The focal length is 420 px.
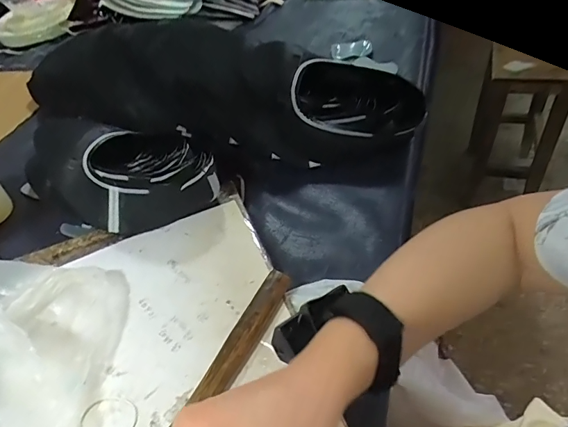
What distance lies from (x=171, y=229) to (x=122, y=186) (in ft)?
0.256

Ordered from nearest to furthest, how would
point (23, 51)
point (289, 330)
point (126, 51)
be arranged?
1. point (289, 330)
2. point (126, 51)
3. point (23, 51)

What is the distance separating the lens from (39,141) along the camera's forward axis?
1.809ft

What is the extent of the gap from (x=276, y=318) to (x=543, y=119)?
1563 millimetres

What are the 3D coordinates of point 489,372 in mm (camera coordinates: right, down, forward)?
(530, 409, 1074)

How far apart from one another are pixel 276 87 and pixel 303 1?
18.39 inches

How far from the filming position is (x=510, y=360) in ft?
3.527

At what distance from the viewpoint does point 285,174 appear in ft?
1.864

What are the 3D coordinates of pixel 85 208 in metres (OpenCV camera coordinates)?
(-0.251, -0.006, 0.527)

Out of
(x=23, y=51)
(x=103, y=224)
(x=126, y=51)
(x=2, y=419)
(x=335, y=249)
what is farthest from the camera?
(x=23, y=51)

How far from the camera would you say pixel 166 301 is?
446 mm

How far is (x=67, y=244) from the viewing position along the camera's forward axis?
532mm

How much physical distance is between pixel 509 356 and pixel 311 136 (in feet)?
2.920

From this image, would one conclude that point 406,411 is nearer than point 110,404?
No

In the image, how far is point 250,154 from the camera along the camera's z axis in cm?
58.3

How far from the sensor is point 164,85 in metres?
0.602

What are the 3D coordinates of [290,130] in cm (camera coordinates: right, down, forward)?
(0.9, -11.0, 55.4)

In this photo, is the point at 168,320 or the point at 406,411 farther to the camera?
the point at 406,411

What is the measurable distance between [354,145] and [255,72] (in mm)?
165

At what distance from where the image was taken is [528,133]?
62.23 inches

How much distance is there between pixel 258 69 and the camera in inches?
22.12

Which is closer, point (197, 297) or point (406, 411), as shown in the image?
point (197, 297)

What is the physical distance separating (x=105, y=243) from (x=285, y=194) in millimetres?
237
